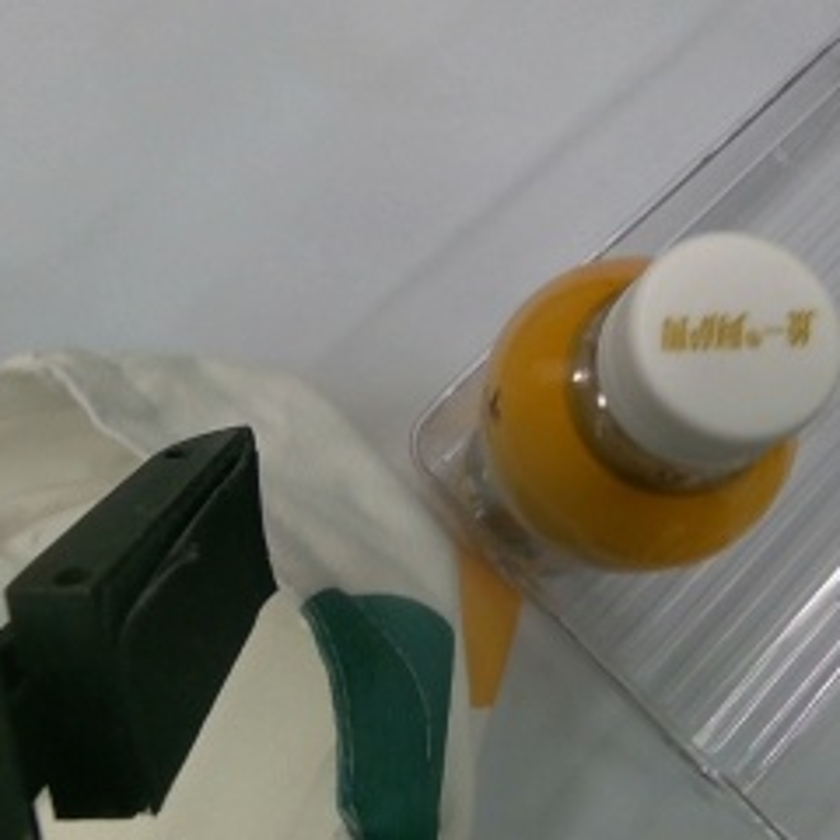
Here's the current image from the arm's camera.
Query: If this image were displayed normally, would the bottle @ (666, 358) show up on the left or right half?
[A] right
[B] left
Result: A
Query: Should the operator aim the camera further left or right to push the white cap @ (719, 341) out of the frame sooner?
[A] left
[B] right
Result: A
